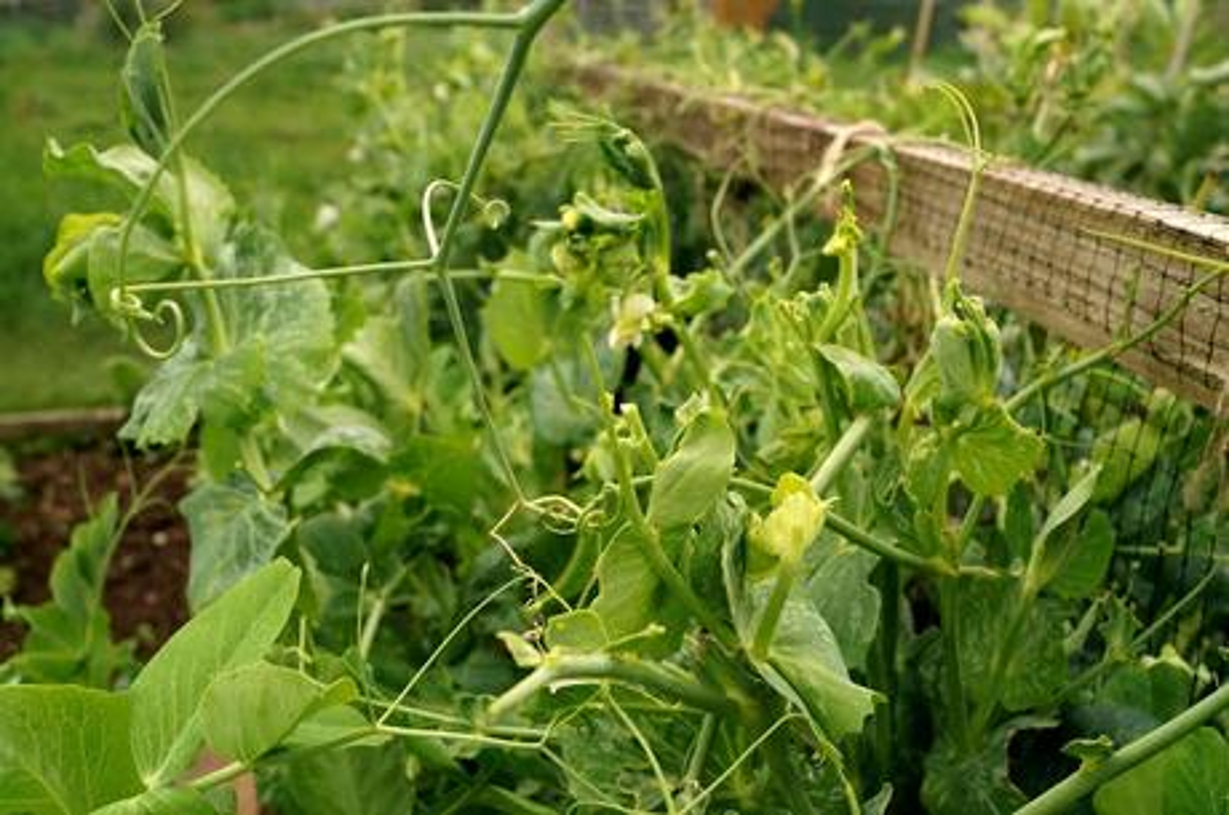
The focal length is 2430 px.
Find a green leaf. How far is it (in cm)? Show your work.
Position in the image: (201, 666)
Endpoints: (137, 768), (284, 562)
Size in the image = sqrt((284 - 137)**2 + (768 - 562)**2) = 253 px
True size ~ 6.0 cm
Distance from the camera = focal length * true size / size in the image = 2430 * 6.0 / 253 = 57.6 cm
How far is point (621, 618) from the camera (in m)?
0.575
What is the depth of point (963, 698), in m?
0.693
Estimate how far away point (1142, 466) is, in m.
0.795
